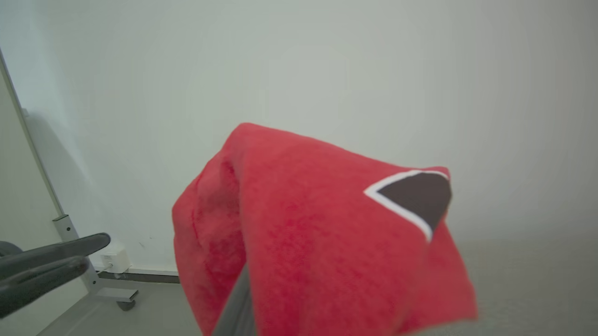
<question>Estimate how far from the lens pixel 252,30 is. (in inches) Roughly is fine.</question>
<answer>21</answer>
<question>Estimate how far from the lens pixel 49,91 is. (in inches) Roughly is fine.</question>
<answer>29</answer>
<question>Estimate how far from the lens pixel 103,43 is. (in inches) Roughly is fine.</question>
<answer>25</answer>
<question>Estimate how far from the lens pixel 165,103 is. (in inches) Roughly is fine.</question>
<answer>26</answer>
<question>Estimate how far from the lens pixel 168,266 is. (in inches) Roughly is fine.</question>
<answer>35</answer>
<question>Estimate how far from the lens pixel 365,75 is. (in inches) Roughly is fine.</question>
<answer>21</answer>
